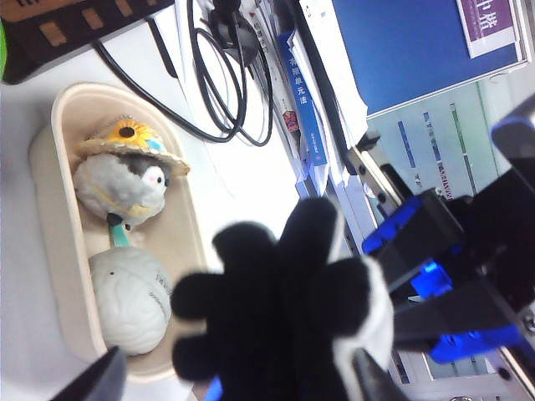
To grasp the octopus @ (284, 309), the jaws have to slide right.
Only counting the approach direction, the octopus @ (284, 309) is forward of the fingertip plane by 0.012 m.
